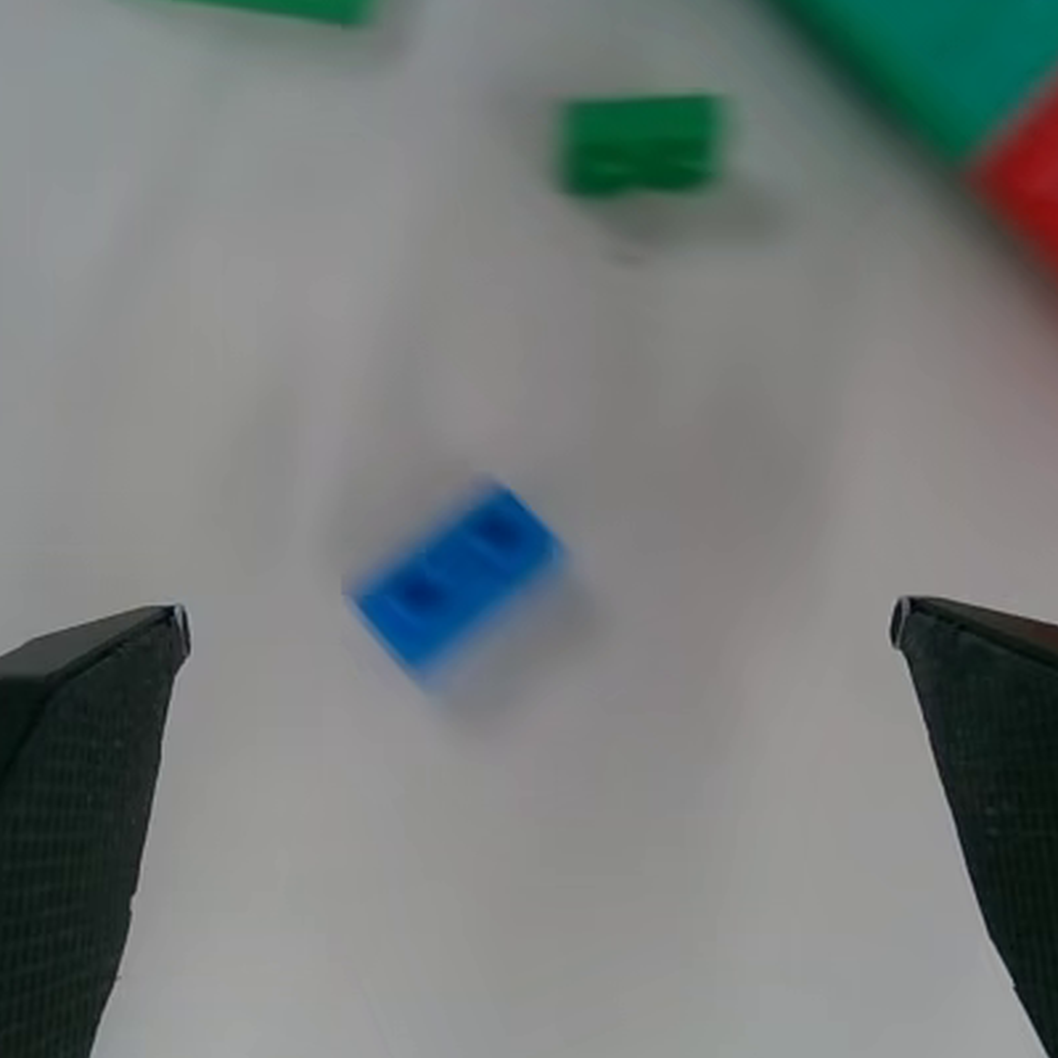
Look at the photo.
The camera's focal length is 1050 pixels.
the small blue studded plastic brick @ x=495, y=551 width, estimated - 0.016 meters
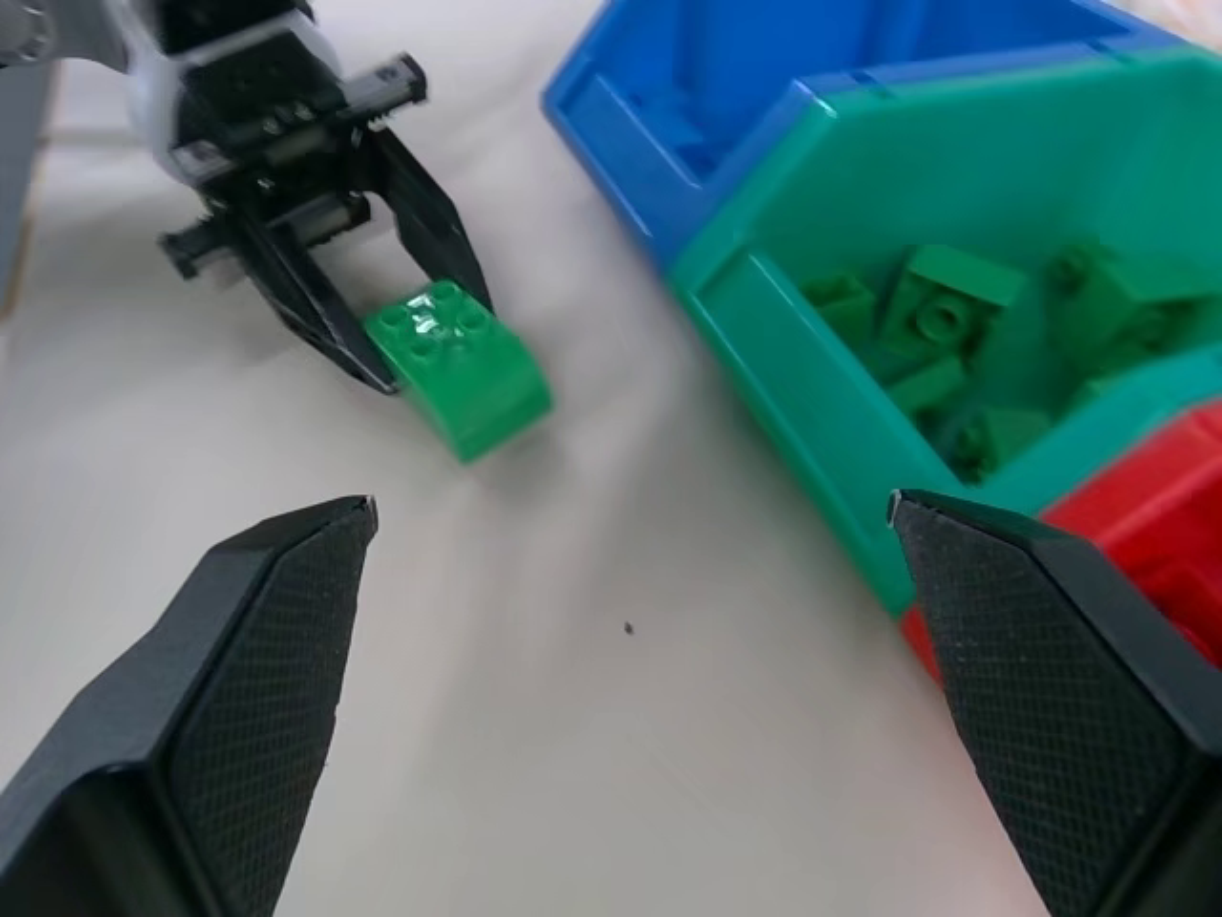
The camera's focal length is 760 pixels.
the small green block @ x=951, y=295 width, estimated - 0.030 meters
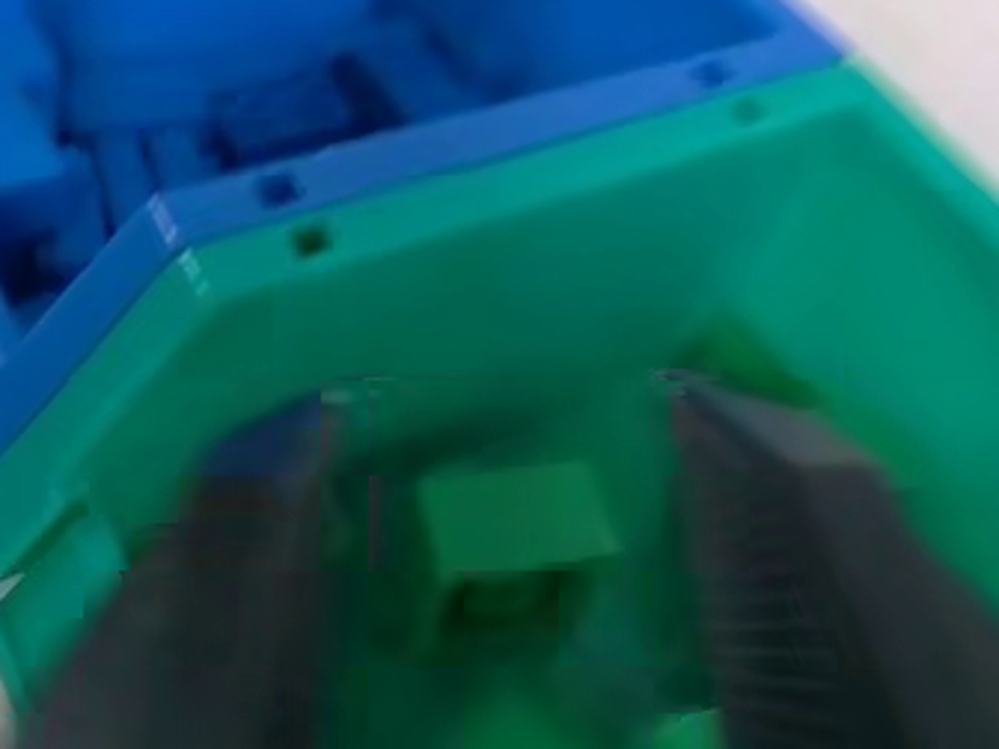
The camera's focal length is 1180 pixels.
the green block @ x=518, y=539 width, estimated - 0.033 meters
